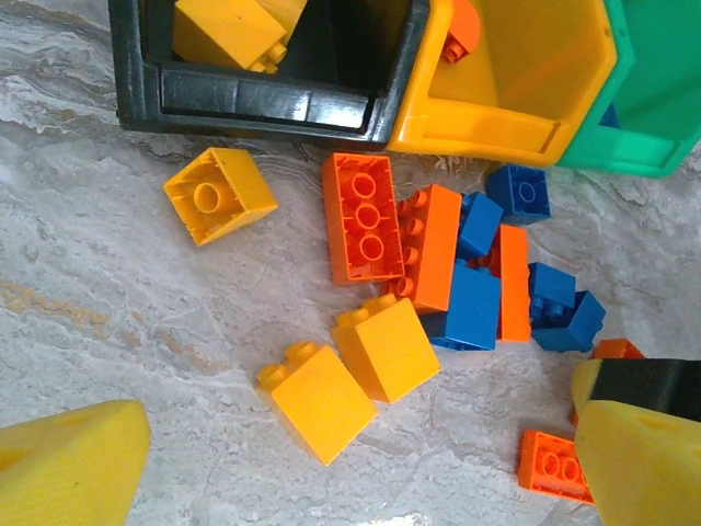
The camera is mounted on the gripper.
- offset from gripper axis to the yellow-orange bin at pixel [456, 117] (m; use signs: + is right and down): 0.05, -0.04
- gripper line-up move for the single-stud yellow brick at pixel [220, 192] (m; use signs: + is right and down): -0.06, -0.02
- the blue brick at pixel [517, 186] depth estimate (m): 0.26
- the blue brick at pixel [517, 186] lateral displacement from the fingertips (m; count right as positive): 0.10
- jaw tips to the single-stud yellow brick at pixel [220, 192] forward along the gripper's pointing direction (m): 0.11
- the yellow-orange bin forward separation from the fingertips along the gripper's axis (m): 0.16
